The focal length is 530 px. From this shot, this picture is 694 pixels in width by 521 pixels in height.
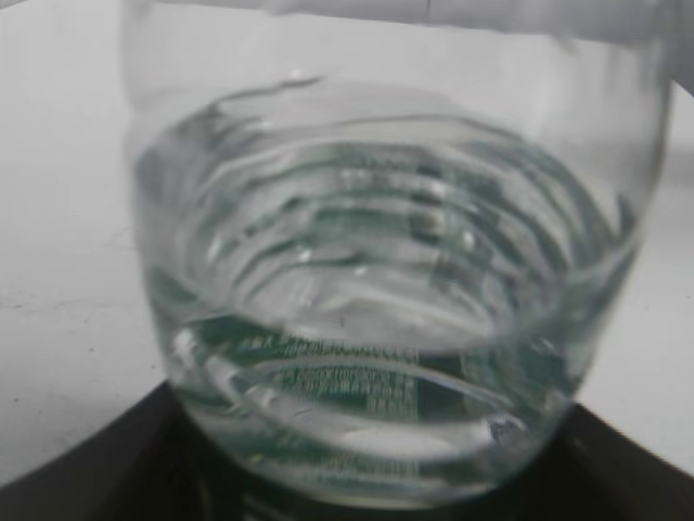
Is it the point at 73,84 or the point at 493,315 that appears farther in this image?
the point at 73,84

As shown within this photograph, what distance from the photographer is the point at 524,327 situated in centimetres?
18.5

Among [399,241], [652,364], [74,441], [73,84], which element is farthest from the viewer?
[73,84]

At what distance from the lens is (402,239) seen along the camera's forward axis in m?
0.219

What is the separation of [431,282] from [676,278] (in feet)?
0.316

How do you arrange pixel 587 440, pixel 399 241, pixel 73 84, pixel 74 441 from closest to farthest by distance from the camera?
1. pixel 587 440
2. pixel 74 441
3. pixel 399 241
4. pixel 73 84

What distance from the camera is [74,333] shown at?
172 mm

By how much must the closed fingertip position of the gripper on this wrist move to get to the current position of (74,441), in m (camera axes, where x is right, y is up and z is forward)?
(-0.074, -0.021, 0.022)

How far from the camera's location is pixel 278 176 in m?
0.258

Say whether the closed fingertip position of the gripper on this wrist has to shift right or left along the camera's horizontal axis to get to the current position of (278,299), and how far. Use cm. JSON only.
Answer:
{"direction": "left", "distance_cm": 2.7}

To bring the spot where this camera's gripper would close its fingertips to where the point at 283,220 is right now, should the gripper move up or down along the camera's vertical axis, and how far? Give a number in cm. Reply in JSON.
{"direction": "up", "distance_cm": 4.1}

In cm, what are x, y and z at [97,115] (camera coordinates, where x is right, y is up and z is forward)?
(-14.0, 7.1, 30.2)

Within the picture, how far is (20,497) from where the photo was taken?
0.065 meters

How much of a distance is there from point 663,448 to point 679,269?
91mm

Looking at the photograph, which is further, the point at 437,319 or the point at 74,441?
the point at 437,319

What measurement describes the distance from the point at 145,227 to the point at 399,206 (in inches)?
4.27

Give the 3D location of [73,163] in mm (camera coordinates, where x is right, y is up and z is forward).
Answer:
(-132, 38, 259)

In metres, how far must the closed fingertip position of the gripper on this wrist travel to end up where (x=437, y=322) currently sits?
0.066

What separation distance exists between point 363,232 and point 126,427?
0.147 meters

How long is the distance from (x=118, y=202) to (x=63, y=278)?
51 millimetres

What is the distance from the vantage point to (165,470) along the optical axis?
8.3cm

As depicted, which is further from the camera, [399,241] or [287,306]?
[399,241]

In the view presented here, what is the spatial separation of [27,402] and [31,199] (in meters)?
0.113

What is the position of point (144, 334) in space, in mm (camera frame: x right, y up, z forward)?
(-65, -30, 173)

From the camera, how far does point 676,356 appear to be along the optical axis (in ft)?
0.572

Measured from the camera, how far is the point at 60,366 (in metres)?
0.162

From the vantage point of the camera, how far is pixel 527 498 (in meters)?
0.094
